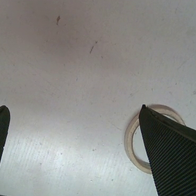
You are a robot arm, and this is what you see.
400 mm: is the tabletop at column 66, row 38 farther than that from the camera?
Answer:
no
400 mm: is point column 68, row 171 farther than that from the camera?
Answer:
no
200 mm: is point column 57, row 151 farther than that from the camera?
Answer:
yes
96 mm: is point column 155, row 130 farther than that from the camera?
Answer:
yes
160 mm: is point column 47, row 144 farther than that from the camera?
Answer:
yes
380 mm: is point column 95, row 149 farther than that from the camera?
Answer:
no
